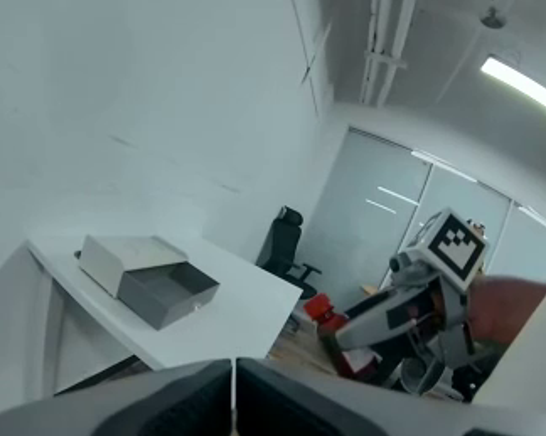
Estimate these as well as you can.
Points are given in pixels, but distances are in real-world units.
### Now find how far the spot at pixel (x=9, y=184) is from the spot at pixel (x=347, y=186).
It comes to 335.8 centimetres.

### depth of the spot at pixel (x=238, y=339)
The spot at pixel (x=238, y=339) sits about 49.1 centimetres away.

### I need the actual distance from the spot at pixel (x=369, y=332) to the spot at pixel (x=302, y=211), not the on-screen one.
It comes to 315.3 centimetres.

